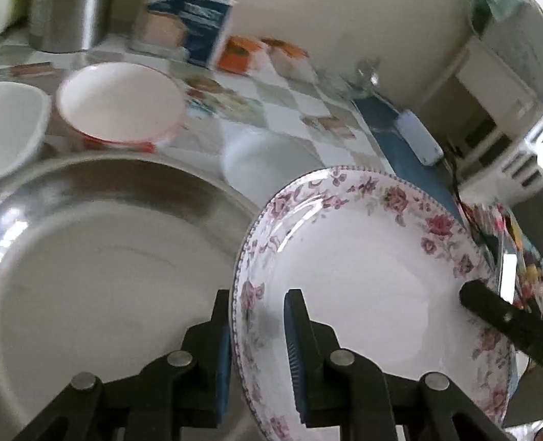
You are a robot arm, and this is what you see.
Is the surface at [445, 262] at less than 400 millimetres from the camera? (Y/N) Y.
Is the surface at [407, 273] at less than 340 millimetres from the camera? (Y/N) Y.
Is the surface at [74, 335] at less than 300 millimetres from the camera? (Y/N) Y.
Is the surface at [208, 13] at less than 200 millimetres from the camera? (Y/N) N.
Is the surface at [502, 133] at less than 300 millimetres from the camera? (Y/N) N.
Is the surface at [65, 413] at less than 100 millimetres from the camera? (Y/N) Y.
